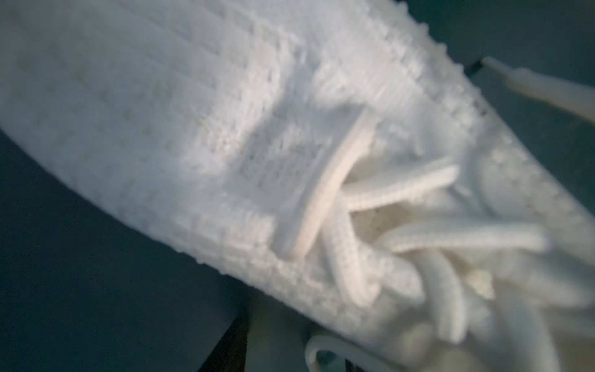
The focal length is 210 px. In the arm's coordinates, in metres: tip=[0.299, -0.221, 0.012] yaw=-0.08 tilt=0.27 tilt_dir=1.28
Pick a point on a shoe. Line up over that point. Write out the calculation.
Shoe: pixel (286, 136)
Where the gripper would land: (290, 319)
Gap right in the image ≈ -0.003 m
Gap up in the image ≈ 0.074 m
Image right, in the arm's axes = (cos(yaw), sin(yaw)) = (cos(-0.08), sin(-0.08)) = (0.997, -0.080)
Image up, in the arm's axes = (-sin(yaw), cos(yaw)) = (0.080, 0.997)
Move = gap right × image right + gap up × image up = -0.003 × (0.997, -0.080) + 0.074 × (0.080, 0.997) = (0.003, 0.074) m
Goal = tip + move = (0.299, -0.221) + (0.003, 0.074) = (0.302, -0.147) m
Length of the move = √(0.003² + 0.074²) = 0.074 m
Lined up to begin with (within 0.02 m)? 0.074 ≥ 0.02, so no
